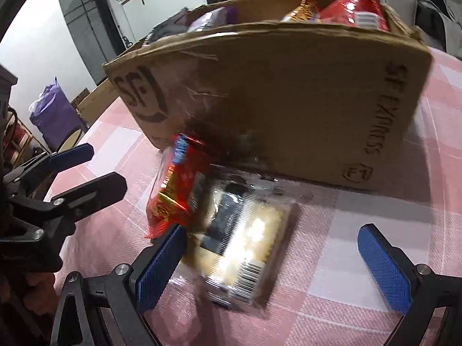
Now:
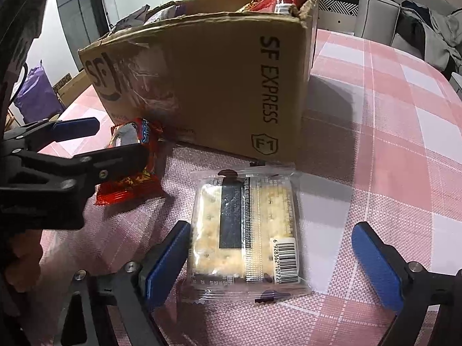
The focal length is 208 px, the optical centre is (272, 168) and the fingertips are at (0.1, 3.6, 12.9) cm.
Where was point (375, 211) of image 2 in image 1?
[451, 229]
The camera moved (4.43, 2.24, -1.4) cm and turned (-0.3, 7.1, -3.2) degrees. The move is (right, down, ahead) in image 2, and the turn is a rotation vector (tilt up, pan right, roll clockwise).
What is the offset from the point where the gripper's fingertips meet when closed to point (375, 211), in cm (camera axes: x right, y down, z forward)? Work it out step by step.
In image 1: (451, 229)
Lens distortion: too large to triangulate
Depth by eye ≈ 14.5 cm
Right of the camera ≈ 8.0 cm
Down from the camera ≈ 3.4 cm
From the fingertips = (right, down, depth) - fingertips = (8.0, 3.4, 14.5) - (0.1, 3.6, 12.9) = (7.9, -0.2, 1.6) cm
Between the fingers? no
